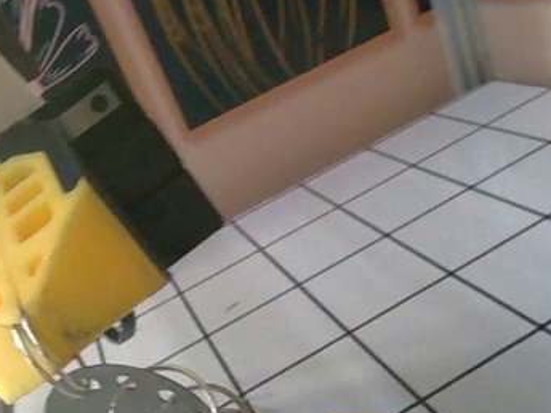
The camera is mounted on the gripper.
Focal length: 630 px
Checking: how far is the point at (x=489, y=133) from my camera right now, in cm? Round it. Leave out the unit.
74
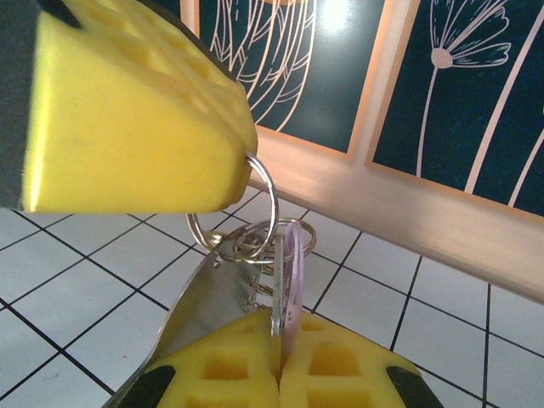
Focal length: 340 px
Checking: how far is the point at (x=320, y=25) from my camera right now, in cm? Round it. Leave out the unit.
48
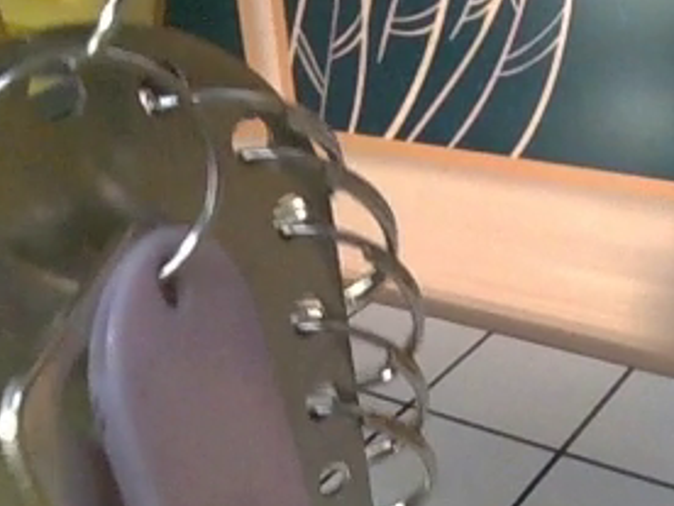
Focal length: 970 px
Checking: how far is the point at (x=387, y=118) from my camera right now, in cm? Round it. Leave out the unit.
66
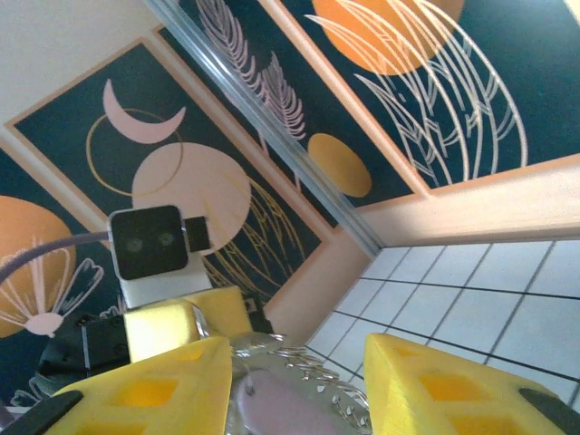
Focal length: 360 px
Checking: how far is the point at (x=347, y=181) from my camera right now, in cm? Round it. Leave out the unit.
82
